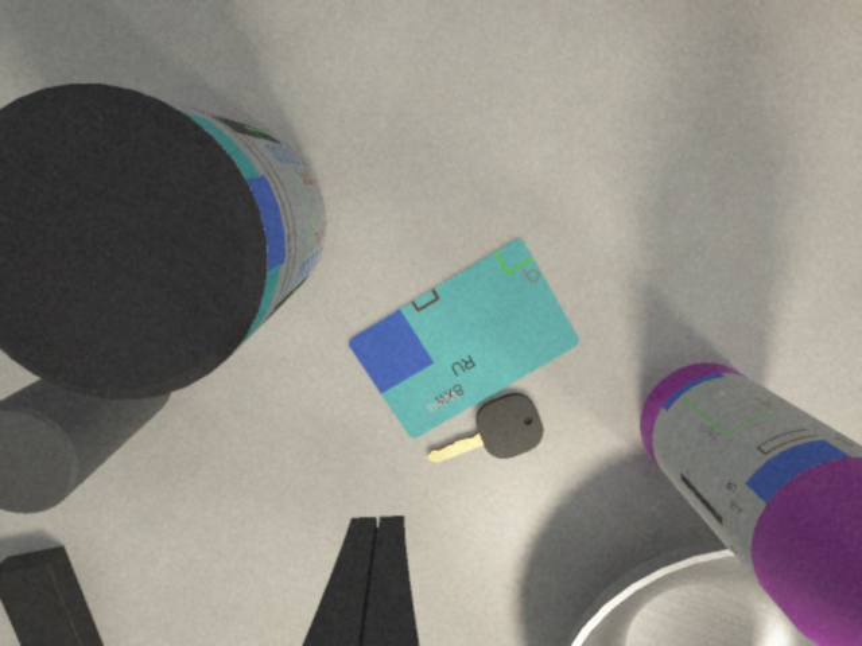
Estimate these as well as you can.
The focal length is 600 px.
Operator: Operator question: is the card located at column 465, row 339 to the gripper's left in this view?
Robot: no
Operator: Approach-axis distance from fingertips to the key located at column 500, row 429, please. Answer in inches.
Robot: 4.1 inches
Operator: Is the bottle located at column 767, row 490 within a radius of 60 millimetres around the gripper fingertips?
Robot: no
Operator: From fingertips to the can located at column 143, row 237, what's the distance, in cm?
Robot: 9.6 centimetres
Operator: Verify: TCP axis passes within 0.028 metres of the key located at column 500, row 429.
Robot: no
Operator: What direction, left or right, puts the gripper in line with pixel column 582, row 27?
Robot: right
